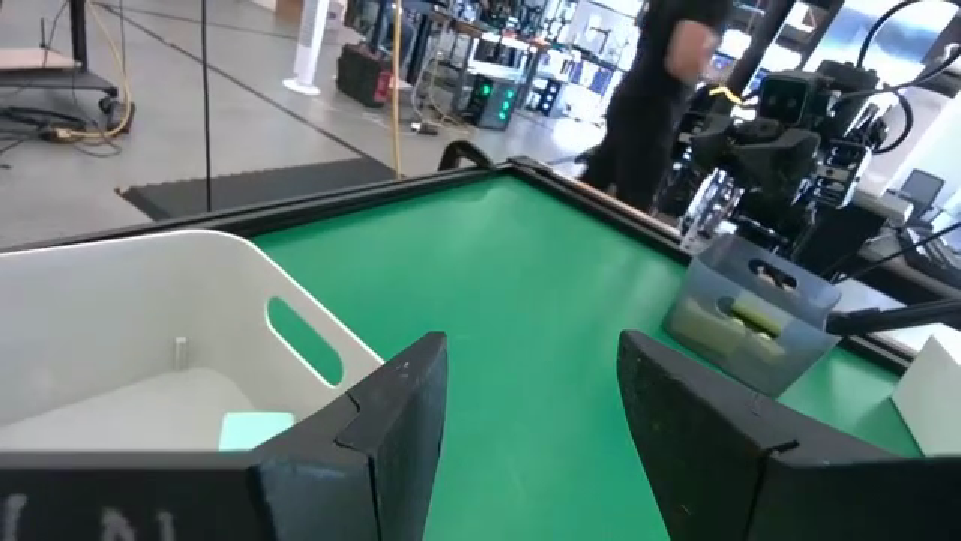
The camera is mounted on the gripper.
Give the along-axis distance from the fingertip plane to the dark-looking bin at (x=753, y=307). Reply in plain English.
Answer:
Along where the gripper points, the separation between its tips and the dark-looking bin at (x=753, y=307) is 11.7 in.
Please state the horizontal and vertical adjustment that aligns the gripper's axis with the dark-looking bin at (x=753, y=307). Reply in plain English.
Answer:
Aligning the claw with the dark-looking bin at (x=753, y=307) in the gripper's frame takes 8.9 in right and 4.6 in down.
